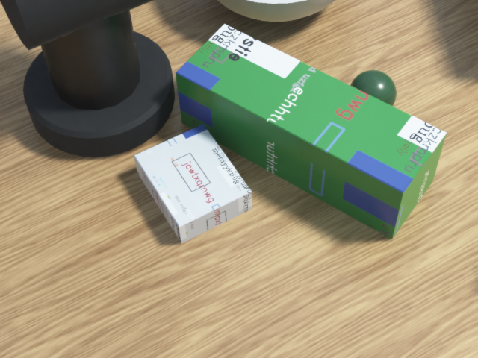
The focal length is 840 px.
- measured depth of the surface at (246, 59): 71.7 cm
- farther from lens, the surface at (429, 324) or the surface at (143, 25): the surface at (143, 25)
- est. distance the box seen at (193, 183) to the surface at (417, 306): 20.6 cm
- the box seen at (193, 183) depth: 69.5 cm
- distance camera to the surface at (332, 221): 70.2 cm
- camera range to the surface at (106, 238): 69.9 cm
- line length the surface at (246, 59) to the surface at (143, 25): 17.0 cm
